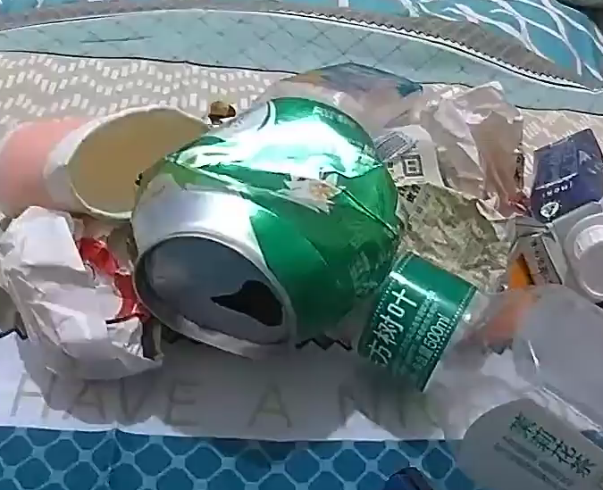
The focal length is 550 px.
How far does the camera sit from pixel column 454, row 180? The depth is 24.7 cm.
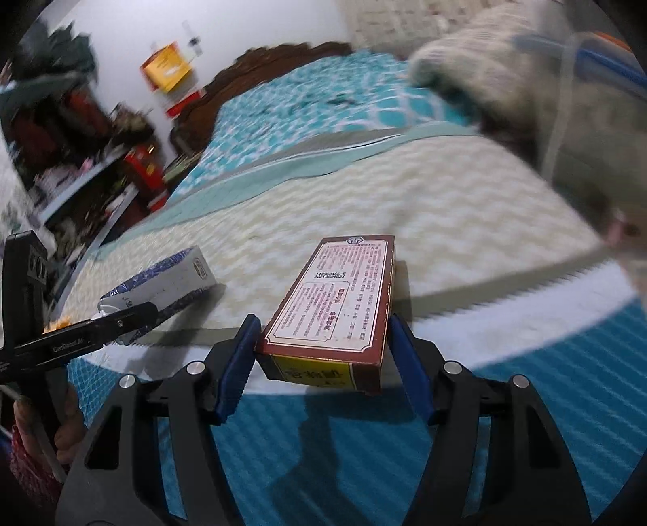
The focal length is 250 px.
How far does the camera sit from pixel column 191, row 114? The depth is 165.7 cm.
